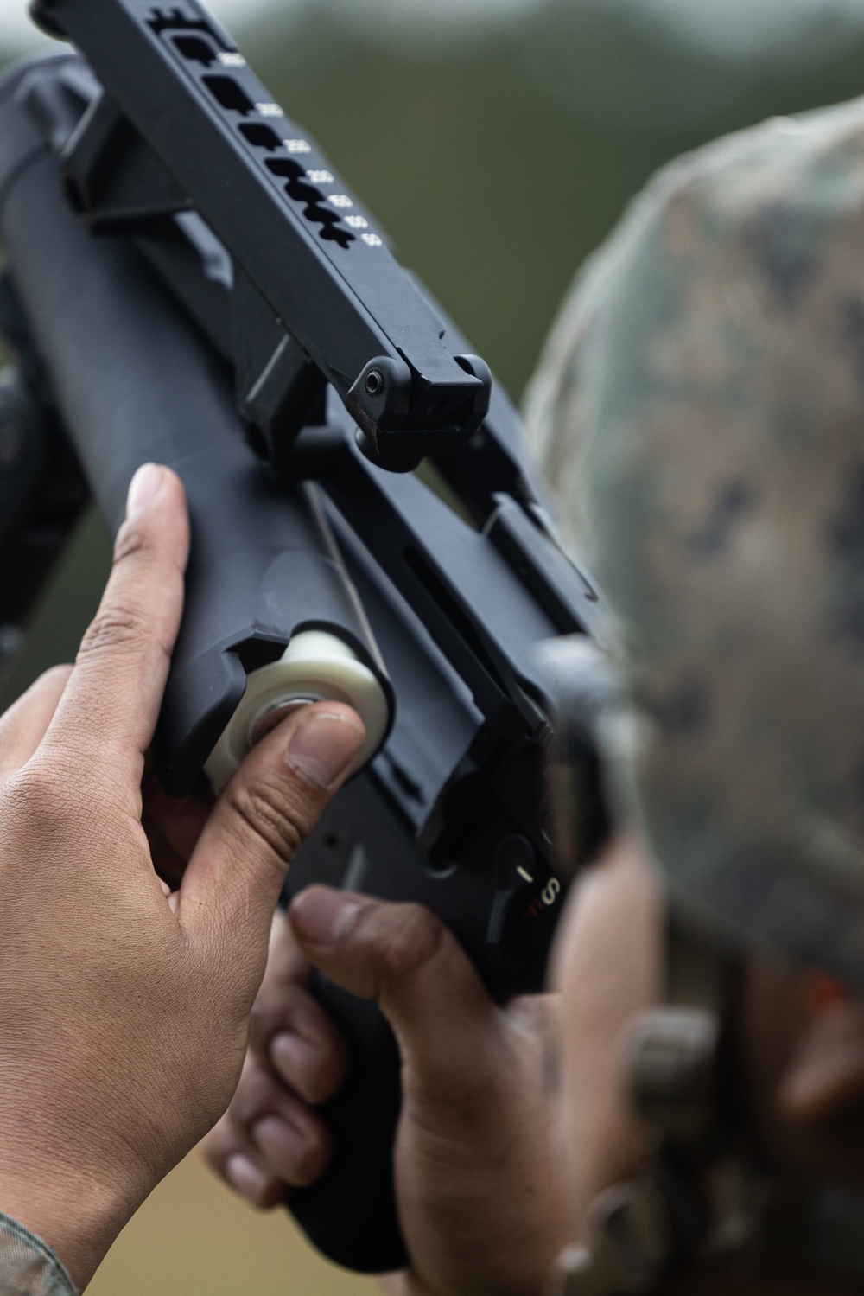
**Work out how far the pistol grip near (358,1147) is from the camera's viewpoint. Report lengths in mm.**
609 mm

